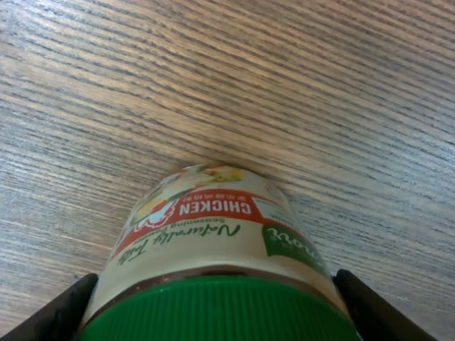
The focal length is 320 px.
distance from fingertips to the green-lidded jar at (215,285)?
3.5 centimeters

